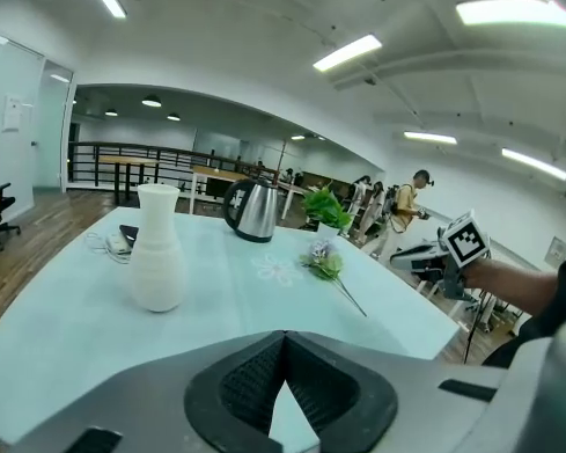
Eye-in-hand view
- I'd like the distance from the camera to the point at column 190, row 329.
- approx. 23.4 cm
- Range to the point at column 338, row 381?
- approx. 5.7 cm
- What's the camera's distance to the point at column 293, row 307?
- approx. 36.1 cm
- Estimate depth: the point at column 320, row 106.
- approx. 370.6 cm
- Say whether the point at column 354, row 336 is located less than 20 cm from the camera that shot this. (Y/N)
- N
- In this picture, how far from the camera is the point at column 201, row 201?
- approx. 356.0 cm
